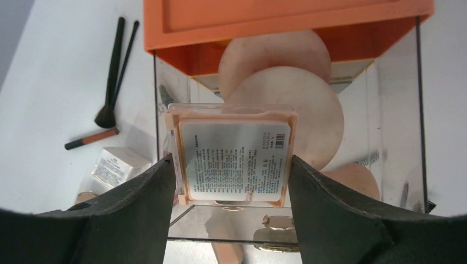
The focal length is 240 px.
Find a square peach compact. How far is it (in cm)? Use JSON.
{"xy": [235, 132], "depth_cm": 12.0}
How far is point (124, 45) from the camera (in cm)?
40.3
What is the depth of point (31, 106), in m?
0.441
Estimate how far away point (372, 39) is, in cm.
18.0
